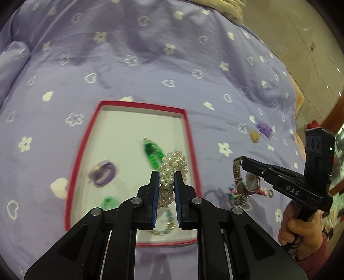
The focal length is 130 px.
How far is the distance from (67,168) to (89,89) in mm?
223

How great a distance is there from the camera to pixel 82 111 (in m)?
0.264

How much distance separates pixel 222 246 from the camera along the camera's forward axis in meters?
0.042

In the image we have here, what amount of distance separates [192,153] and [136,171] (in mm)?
113

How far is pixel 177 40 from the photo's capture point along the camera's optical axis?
371 mm

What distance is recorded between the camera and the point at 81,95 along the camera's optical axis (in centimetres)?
28.3

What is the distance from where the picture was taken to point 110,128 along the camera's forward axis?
0.273m

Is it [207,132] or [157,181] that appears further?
[207,132]

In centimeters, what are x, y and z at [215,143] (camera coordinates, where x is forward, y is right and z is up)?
(32.2, 12.6, -0.3)

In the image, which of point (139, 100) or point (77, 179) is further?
point (139, 100)

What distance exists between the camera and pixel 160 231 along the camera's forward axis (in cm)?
17.5

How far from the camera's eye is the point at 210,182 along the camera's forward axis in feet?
0.827

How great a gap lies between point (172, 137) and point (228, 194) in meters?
0.178

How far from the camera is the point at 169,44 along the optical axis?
370 mm

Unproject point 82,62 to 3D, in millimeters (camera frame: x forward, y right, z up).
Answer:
(303, -265, 250)

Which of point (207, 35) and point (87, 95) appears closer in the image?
point (87, 95)

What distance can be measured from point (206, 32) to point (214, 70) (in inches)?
6.68
